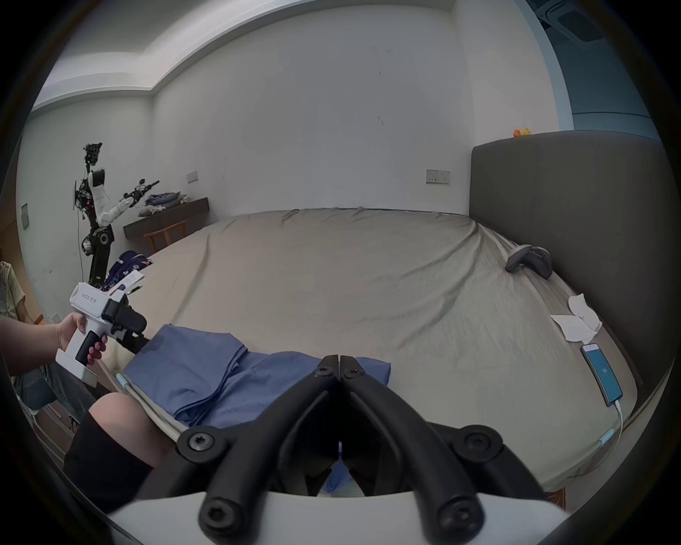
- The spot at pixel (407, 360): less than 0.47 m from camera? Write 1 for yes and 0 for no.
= 1
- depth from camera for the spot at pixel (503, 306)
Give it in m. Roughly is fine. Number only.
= 0.35
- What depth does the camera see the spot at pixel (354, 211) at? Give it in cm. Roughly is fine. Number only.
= 133
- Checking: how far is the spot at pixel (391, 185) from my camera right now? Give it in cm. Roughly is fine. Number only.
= 130
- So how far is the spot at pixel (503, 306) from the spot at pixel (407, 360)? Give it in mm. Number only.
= 280
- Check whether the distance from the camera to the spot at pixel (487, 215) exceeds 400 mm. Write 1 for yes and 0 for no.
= 1
